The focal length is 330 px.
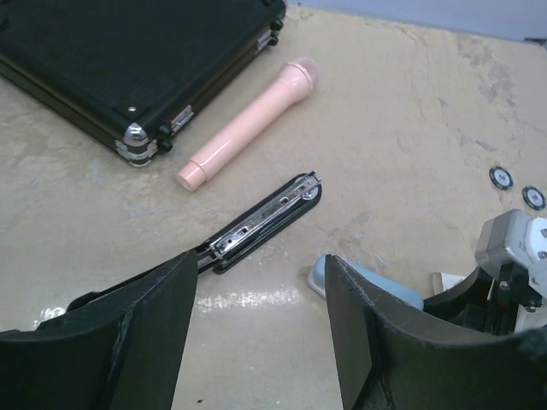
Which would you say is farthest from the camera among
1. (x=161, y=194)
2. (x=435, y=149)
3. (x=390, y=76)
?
(x=390, y=76)

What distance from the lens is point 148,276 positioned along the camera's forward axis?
0.111 metres

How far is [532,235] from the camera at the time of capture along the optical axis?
19.7 cm

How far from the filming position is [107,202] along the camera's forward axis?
0.329 meters

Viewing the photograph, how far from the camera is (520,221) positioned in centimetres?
20.4

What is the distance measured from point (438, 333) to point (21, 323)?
12.86 inches

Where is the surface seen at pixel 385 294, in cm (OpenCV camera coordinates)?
(3.2, 2.6, 9.8)

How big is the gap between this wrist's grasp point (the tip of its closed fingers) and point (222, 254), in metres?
0.171

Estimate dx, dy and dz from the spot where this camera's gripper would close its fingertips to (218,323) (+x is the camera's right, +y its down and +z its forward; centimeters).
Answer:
(-4.9, 8.4, 16.4)

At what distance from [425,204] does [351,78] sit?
0.710 feet

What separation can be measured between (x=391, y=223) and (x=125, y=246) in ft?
0.987

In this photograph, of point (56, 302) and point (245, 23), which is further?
point (245, 23)

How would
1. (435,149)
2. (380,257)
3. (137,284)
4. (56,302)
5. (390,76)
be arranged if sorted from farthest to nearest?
(390,76)
(435,149)
(380,257)
(56,302)
(137,284)

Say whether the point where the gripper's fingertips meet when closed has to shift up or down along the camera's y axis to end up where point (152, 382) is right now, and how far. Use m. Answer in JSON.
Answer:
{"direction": "down", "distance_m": 0.026}

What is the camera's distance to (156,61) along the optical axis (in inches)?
13.31

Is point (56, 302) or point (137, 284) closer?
point (137, 284)

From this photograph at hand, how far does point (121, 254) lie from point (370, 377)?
0.947 feet

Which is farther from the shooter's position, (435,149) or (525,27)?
(525,27)

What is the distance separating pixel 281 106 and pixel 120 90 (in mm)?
177

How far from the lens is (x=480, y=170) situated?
1.613ft

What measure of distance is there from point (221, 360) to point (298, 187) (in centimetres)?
18.5

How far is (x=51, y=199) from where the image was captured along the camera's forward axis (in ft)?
1.039

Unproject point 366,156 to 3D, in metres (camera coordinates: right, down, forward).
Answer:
(0.116, -0.068, 0.443)

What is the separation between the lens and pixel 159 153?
1.196 feet

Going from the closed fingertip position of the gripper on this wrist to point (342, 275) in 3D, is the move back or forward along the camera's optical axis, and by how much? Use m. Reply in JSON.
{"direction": "back", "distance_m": 0.032}

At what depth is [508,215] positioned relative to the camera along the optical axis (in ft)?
0.691

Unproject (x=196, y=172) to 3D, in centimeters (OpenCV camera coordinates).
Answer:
(-8.4, -3.6, 33.9)
